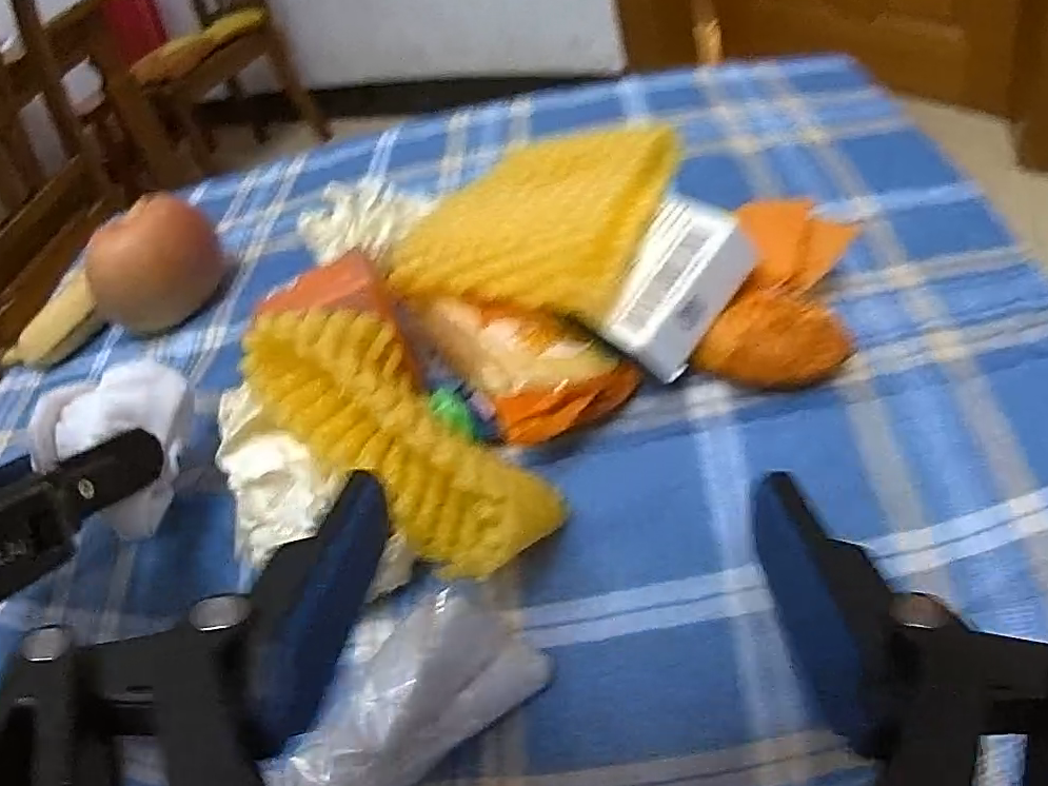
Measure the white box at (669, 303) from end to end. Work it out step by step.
Physical size: about 5.3 cm
Edges: (636, 363), (722, 210)
Apparent size = sqrt((722 - 636)^2 + (363 - 210)^2) = 176 px
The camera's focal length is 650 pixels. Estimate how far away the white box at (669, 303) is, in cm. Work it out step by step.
Depth = focal length * physical size / apparent size = 650 * 5.3 / 176 = 19.6 cm
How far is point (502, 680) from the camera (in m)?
0.14
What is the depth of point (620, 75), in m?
1.43
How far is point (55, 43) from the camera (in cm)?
85.3
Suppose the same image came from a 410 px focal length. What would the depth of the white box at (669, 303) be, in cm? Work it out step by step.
Depth = focal length * physical size / apparent size = 410 * 5.3 / 176 = 12.3 cm
